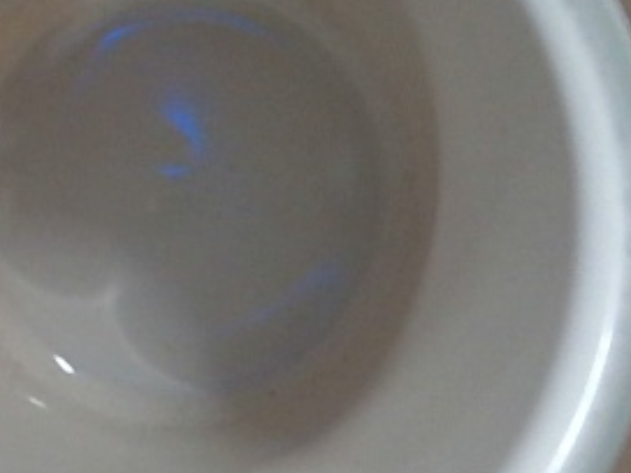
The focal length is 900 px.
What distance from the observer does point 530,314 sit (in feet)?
0.34

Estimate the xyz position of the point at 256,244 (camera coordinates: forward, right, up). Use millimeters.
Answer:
(167, -11, -1)

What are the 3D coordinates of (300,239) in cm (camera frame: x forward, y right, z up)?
(16.8, -0.3, -0.1)

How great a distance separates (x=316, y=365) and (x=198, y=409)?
2.4 cm

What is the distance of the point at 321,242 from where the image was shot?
0.552 ft

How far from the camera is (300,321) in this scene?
0.17 meters

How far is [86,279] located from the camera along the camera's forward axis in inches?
6.43

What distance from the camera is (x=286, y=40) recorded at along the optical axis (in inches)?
6.44

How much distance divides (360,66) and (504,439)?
0.288ft

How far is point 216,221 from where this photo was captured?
166mm

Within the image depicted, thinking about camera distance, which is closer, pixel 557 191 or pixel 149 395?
pixel 557 191

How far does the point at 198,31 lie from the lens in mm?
161

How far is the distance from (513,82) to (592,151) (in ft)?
0.05

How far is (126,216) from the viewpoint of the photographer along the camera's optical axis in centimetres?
16.4

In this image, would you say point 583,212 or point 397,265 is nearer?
point 583,212

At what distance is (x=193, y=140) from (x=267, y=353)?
42 millimetres

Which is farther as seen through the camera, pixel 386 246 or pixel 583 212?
pixel 386 246

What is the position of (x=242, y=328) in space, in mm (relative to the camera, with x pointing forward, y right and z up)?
(168, -14, -17)

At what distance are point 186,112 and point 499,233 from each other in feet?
0.23

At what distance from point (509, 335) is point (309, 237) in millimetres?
65

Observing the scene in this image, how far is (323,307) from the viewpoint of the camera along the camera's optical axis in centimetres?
17.0
